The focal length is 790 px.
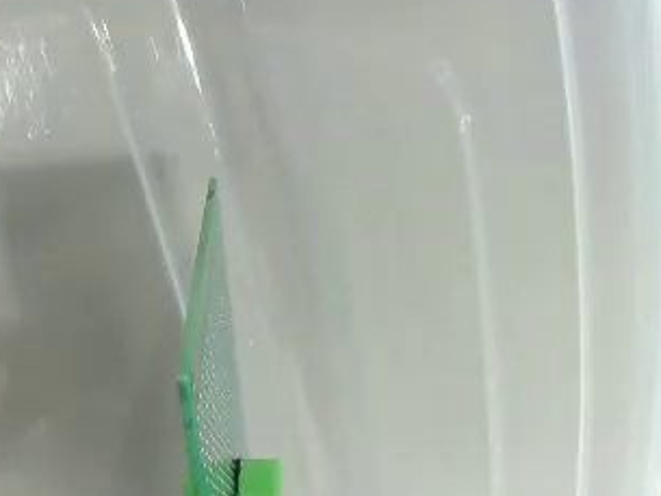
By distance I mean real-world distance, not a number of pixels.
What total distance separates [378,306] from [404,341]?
0.040 ft

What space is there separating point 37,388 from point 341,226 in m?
0.087

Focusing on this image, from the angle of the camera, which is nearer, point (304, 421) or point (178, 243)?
point (178, 243)

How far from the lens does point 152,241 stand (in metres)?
0.179

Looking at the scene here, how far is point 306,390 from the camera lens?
8.46 inches

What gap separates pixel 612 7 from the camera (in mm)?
103

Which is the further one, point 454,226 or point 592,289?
point 454,226

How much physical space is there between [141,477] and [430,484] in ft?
0.338

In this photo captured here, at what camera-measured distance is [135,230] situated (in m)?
0.176

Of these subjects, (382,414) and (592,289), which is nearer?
(592,289)

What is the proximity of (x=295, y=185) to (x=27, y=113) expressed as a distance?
0.069m

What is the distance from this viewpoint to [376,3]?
0.172m

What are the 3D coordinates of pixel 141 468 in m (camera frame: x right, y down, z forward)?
(-0.048, 0.057, 0.193)

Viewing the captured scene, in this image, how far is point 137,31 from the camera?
0.537ft

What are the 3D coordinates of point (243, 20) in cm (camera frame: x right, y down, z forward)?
(-1.9, -5.3, 17.6)

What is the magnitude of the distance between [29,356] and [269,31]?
0.094m

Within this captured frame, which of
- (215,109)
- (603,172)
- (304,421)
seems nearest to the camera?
(603,172)

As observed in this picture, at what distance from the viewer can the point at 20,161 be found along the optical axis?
0.515ft

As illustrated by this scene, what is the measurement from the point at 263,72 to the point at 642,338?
106 mm

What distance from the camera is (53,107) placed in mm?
158

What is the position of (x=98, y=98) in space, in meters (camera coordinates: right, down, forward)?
(-0.049, -0.033, 0.163)

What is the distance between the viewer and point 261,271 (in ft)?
0.642

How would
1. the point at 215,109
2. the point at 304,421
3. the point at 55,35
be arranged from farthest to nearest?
the point at 304,421 → the point at 215,109 → the point at 55,35
